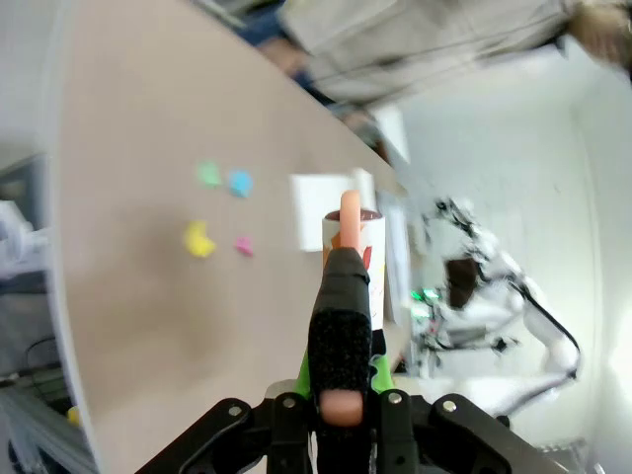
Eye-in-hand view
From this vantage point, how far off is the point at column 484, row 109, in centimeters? approximately 341.8 cm
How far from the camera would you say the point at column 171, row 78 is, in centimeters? approximately 27.7 cm
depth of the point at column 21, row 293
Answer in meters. approximately 0.747 m
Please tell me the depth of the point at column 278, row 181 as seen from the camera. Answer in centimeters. approximately 44.5 cm
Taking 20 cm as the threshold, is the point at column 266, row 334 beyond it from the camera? yep
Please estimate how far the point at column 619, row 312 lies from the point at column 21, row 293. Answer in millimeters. approximately 4072 mm
